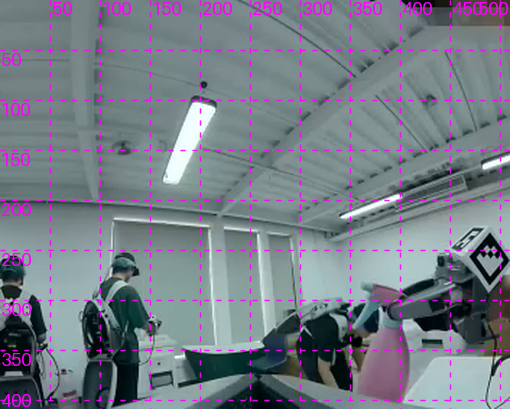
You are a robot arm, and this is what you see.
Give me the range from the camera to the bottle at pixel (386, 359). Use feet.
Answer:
0.7 feet, roughly.
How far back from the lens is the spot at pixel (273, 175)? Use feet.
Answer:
10.8 feet from the camera.
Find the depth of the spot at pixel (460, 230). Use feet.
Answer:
Approximately 10.8 feet.
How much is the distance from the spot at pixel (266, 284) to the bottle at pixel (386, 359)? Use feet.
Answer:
~13.3 feet
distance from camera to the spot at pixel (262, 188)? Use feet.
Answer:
Looks like 11.9 feet.
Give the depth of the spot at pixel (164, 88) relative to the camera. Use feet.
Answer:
Depth: 5.9 feet.
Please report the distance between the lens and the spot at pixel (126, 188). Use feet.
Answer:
It's roughly 10.3 feet from the lens.
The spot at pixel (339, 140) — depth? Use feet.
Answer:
I'd say 8.7 feet.
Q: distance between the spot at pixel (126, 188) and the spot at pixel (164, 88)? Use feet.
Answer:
Around 6.3 feet, point to point.
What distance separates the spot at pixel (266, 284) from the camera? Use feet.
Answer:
13.3 feet.
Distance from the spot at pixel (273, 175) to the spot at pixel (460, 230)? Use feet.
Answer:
About 12.4 feet.
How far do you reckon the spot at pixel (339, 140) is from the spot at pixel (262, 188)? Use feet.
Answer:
Approximately 4.7 feet.
